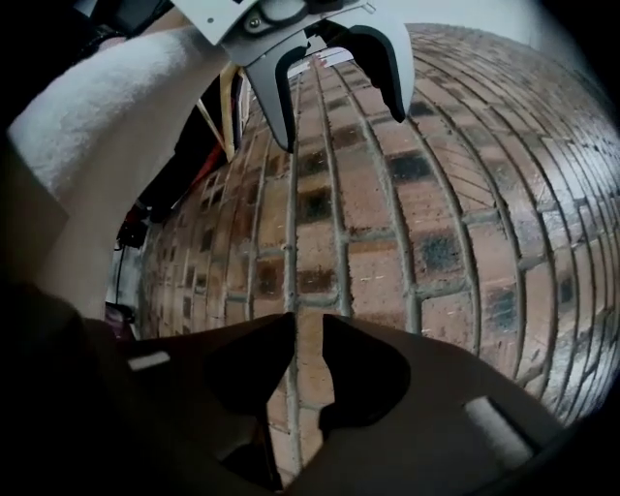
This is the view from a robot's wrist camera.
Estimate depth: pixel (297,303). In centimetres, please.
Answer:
About 14.8 centimetres from the camera.
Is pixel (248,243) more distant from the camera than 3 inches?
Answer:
Yes.
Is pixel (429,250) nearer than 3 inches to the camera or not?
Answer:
No.
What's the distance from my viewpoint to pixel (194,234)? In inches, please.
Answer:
The depth is 12.0 inches.
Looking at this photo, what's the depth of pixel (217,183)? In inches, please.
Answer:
12.6 inches, roughly.
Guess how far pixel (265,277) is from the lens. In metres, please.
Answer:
About 0.175 metres.
